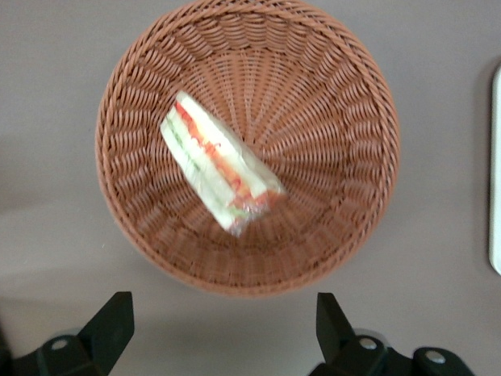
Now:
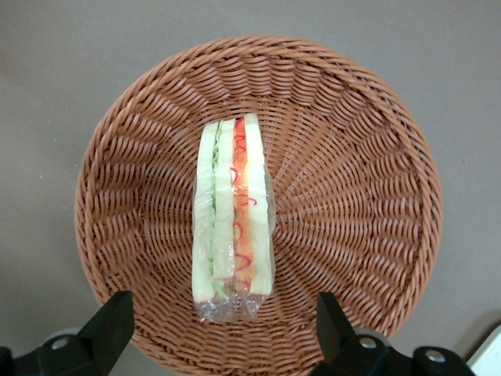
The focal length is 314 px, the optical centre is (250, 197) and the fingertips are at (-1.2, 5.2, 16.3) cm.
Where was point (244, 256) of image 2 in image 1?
[234, 181]
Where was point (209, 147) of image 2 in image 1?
[171, 137]
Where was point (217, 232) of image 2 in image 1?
[209, 181]
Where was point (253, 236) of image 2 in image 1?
[230, 164]
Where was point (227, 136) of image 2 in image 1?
[177, 120]
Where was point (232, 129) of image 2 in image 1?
[176, 113]
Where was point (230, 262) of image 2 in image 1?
[229, 190]
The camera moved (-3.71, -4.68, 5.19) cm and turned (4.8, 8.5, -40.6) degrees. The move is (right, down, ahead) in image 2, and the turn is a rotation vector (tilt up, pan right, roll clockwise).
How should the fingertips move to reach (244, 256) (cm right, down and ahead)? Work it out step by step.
Same point in image 1: (234, 181)
Lens distortion: small
With the camera's turn undone = (234, 181) rotated by (-4.8, -8.5, 40.6) degrees = (196, 183)
Parallax in y = 183 - 256 = -73 px
Pixels from centre = 183 - 197 = -14 px
Depth = (focal length * move down - pixels from centre * move ahead) / parallax = (314 * (-4.68) - (-14) * 5.19) / (-73) = (-1469.52 - (-72.66)) / (-73) = -1396.86 / (-73) = 19.1 cm
Right of the camera = (x - centre x) * depth / focal length = (244 - 250) * 19.1 / 314 = -0.4 cm
Down from the camera = (y - centre y) * depth / focal length = (256 - 197) * 19.1 / 314 = 3.6 cm
Offset = (right, down, depth) - fingertips = (-0.4, 3.6, 19.1) - (-1.2, 5.2, 16.3) = (0.8, -1.6, 2.8) cm
Between the fingers? no
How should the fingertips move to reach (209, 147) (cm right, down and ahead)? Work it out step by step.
Same point in image 1: (171, 137)
Lens distortion: small
With the camera's turn undone = (171, 137) rotated by (-4.8, -8.5, 40.6) degrees = (177, 107)
Parallax in y = 107 - 147 = -40 px
Pixels from centre = 107 - 197 = -90 px
Depth = (focal length * move down - pixels from centre * move ahead) / parallax = (314 * (-4.68) - (-90) * 5.19) / (-40) = (-1469.52 - (-467.1)) / (-40) = -1002.42 / (-40) = 25.1 cm
Right of the camera = (x - centre x) * depth / focal length = (209 - 250) * 25.1 / 314 = -3.3 cm
Down from the camera = (y - centre y) * depth / focal length = (147 - 197) * 25.1 / 314 = -4.0 cm
Offset = (right, down, depth) - fingertips = (-3.3, -4.0, 25.1) - (-1.2, 5.2, 16.3) = (-2.1, -9.2, 8.8) cm
Between the fingers? no
